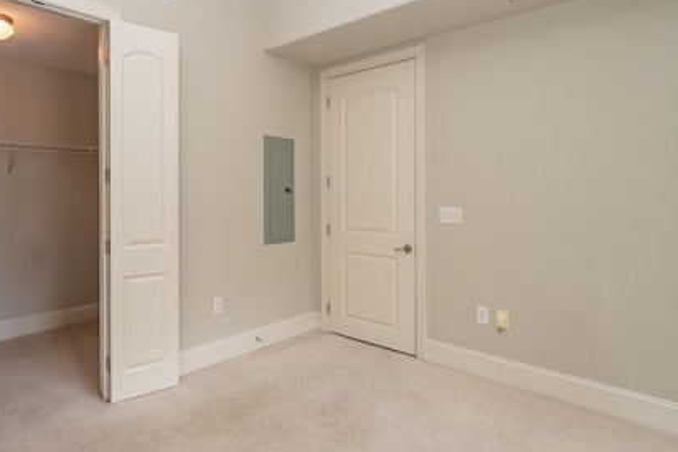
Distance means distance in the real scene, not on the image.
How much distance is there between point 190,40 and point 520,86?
2.32 meters

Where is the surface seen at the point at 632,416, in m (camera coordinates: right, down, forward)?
(1.63, 1.08, 2.79)

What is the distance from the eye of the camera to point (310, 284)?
4.13 m

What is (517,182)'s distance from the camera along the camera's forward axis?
123 inches

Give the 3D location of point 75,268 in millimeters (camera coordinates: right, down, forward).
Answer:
(-2845, 453, 4166)

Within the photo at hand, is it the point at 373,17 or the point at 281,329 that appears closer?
the point at 373,17

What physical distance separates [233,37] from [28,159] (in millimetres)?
2447

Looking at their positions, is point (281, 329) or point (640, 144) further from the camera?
point (281, 329)

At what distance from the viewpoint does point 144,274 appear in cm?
258

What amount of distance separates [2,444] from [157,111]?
2052mm

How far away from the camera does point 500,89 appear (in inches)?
124

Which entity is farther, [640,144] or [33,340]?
[33,340]

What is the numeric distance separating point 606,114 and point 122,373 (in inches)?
131

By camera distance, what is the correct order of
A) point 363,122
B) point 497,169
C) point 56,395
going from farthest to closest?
point 363,122
point 497,169
point 56,395

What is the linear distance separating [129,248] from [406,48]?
2.61 meters

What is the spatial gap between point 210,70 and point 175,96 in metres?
0.54

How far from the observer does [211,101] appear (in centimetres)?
312

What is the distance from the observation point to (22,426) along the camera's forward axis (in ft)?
7.02

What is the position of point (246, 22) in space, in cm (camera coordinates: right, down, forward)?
(-78, -168, 336)

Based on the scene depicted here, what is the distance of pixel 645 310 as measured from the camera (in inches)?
109

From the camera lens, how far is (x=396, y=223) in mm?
3656

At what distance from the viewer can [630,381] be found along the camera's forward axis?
281 cm

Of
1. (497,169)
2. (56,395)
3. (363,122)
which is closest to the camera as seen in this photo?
(56,395)
